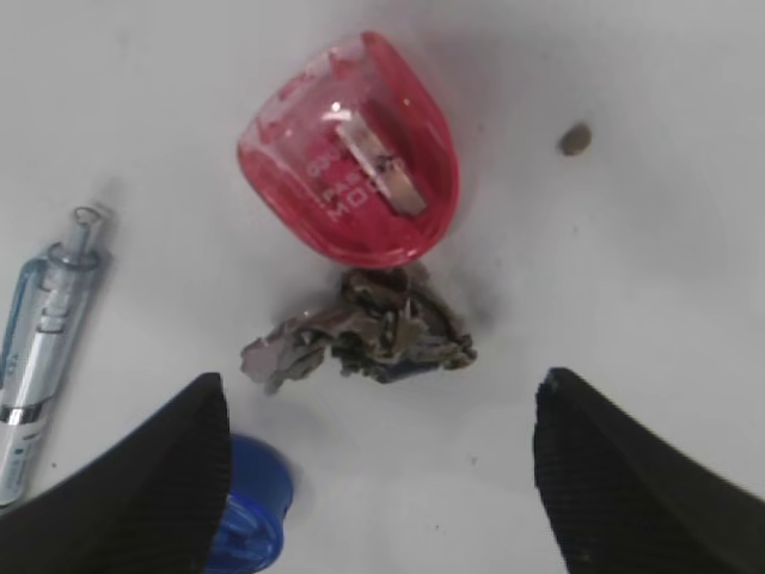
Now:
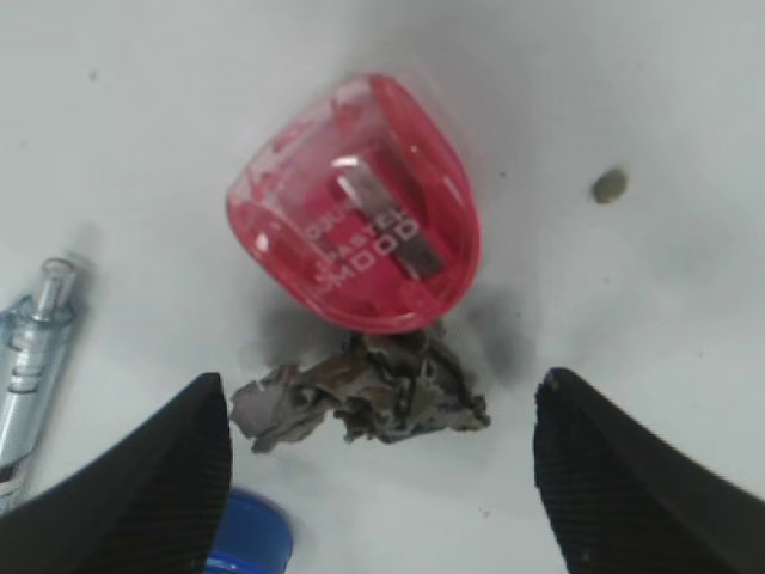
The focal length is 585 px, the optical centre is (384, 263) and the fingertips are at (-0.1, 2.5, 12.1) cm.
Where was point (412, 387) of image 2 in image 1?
[396, 319]
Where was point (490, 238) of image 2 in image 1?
[470, 187]
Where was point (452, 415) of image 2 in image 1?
[439, 348]
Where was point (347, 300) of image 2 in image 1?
[342, 236]
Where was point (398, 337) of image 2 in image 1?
[385, 280]
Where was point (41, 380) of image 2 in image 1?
[66, 322]
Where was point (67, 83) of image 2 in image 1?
[101, 44]
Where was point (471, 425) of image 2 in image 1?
[458, 358]
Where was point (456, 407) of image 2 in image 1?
[443, 343]
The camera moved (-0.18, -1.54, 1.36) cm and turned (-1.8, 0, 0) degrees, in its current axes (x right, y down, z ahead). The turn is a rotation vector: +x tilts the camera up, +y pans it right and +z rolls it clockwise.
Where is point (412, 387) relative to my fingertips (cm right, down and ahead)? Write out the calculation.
Match in image 1: (396, 319)
Lens distortion: small
Without the rotation = (396, 319) rotated by (1.8, 0, 0) degrees = (396, 301)
Shift in y = 301 − 387 = -86 px
Pixels from centre = 301 − 263 = 38 px
Depth = (focal length × move down − pixels from centre × move ahead) ÷ shift = (585 × (-1.54) − 38 × 1.36) ÷ (-86) = (-900.9 − 51.68) ÷ (-86) = -952.58 ÷ (-86) = 11.1 cm
Right of the camera = (x − centre x) × depth ÷ focal length = (412 − 384) × 11.1 ÷ 585 = 0.5 cm
Down from the camera = (y − centre y) × depth ÷ focal length = (387 − 263) × 11.1 ÷ 585 = 2.4 cm
Offset = (right, down, depth) − fingertips = (0.5, 2.4, 11.1) − (-0.1, 2.5, 12.1) = (0.6, -0.1, -1.0) cm
Is that point where the fingertips would close? yes
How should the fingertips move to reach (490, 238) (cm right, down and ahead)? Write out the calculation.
Match in image 1: (470, 187)
Lens distortion: small
Without the rotation = (470, 187) rotated by (1.8, 0, 0) degrees = (470, 168)
Shift in y = 168 − 238 = -70 px
Pixels from centre = 168 − 263 = -95 px
Depth = (focal length × move down − pixels from centre × move ahead) ÷ shift = (585 × (-1.54) − (-95) × 1.36) ÷ (-70) = (-900.9 − (-129.2)) ÷ (-70) = -771.7 ÷ (-70) = 11.0 cm
Right of the camera = (x − centre x) × depth ÷ focal length = (490 − 384) × 11.0 ÷ 585 = 2.0 cm
Down from the camera = (y − centre y) × depth ÷ focal length = (238 − 263) × 11.0 ÷ 585 = -0.5 cm
Offset = (right, down, depth) − fingertips = (2.0, -0.5, 11.0) − (-0.1, 2.5, 12.1) = (2.1, -3.0, -1.1) cm
Is that point where the fingertips would close? no
